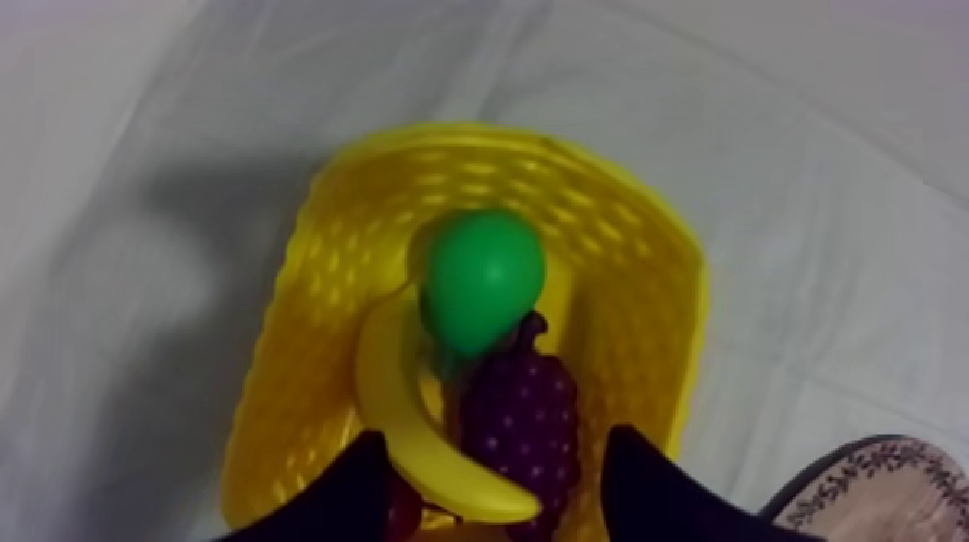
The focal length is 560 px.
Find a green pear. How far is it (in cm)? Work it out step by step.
Pixel: (483, 281)
Opposite edges: (482, 211), (482, 353)
Apparent size = 353 − 211 = 142 px
Real size ≈ 7.4 cm
Distance = focal length × real size ÷ apparent size = 560 × 7.4 ÷ 142 = 29.2 cm
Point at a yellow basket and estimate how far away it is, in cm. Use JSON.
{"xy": [636, 216], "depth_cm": 25.9}
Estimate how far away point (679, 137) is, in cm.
37.1
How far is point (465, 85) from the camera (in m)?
0.367
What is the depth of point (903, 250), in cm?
36.9
